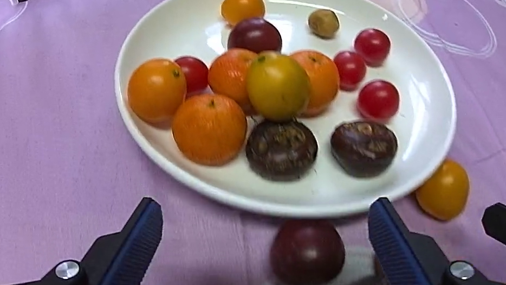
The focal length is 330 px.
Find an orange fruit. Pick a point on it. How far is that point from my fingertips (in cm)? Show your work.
Where the fingertips would meet: pixel (263, 205), depth ≈ 13.1 cm
Orange fruit: pixel (210, 126), depth ≈ 18.5 cm
Ahead = object depth − fingertip depth = 18.5 − 13.1 = 5.4 cm
Right of the fingertips ≈ -3.0 cm
Down from the fingertips ≈ -3.0 cm
Straight-line distance = √(ahead² + right² + down²) = √(5.4² + (-3.0)² + (-3.0)²) = 6.9 cm
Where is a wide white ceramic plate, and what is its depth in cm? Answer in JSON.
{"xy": [186, 24], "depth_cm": 28.3}
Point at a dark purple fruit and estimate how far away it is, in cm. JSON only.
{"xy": [306, 254], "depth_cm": 14.9}
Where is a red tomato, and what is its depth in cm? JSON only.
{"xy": [372, 43], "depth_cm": 26.9}
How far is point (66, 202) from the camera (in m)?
0.180
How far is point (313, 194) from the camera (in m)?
0.193
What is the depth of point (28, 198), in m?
0.176
